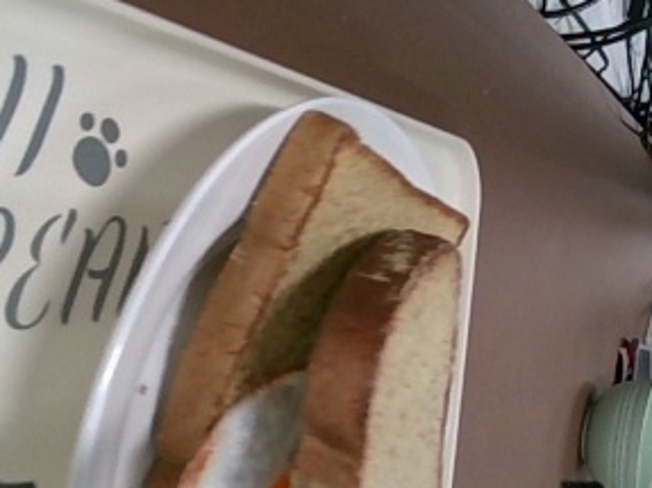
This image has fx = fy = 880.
> Give the depth of point [628, 107] relative to the camera. I need it in inches. Return JSON.
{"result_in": 33.6}
> Depth-wise, point [121, 337] or point [530, 466]: which comes first? Return JSON.
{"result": "point [121, 337]"}
> Which has the larger depth value, point [348, 389] or point [480, 318]? Return JSON.
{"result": "point [480, 318]"}
